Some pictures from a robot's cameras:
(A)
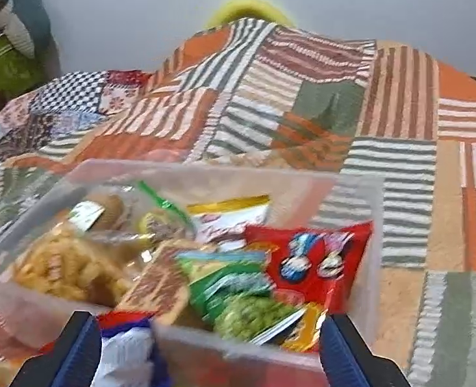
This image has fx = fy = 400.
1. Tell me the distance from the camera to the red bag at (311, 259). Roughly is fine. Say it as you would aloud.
Twenty-four centimetres
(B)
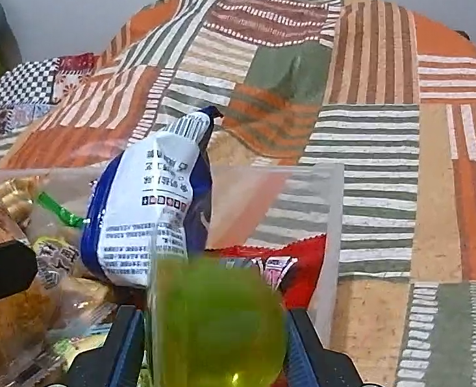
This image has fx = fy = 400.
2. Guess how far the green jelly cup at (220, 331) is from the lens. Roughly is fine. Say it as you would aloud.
Ten centimetres
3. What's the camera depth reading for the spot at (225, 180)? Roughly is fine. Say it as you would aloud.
Twenty-one centimetres
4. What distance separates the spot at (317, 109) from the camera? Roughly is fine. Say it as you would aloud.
Forty-eight centimetres
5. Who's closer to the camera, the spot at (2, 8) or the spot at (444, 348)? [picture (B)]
The spot at (444, 348)
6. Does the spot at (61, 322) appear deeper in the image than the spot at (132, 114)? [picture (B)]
Nope
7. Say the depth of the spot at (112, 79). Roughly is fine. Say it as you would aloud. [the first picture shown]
One hundred one centimetres
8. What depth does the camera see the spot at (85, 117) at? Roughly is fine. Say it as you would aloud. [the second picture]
Forty-seven centimetres
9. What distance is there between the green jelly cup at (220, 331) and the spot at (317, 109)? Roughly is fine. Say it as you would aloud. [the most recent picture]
Forty-two centimetres
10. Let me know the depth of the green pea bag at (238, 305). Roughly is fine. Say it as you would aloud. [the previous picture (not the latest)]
Twenty centimetres
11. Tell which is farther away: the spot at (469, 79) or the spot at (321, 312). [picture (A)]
The spot at (469, 79)
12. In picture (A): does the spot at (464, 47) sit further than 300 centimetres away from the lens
Nope
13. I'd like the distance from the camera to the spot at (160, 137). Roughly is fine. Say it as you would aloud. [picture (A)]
Fifty-four centimetres
